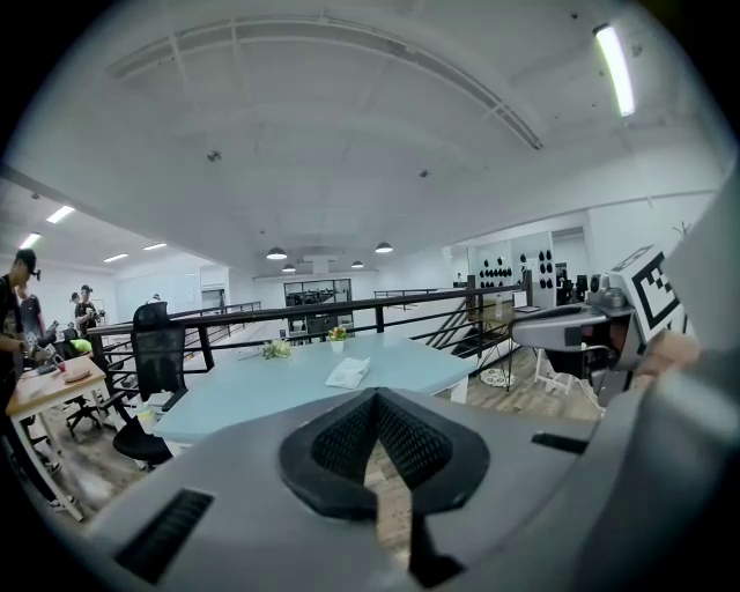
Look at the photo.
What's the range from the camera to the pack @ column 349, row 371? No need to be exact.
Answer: Roughly 62 cm.
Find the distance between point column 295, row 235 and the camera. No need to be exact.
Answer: Point column 295, row 235 sits about 512 cm away.
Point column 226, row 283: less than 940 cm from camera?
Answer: Yep.
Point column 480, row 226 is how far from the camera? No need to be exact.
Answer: I'd estimate 303 cm.
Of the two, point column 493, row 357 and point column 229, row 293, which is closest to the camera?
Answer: Point column 493, row 357 sits closer.
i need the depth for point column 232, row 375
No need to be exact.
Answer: Approximately 65 cm.
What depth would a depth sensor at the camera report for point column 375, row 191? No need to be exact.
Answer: 368 cm or so.
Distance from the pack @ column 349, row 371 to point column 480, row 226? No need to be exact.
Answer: Straight line: 373 cm.
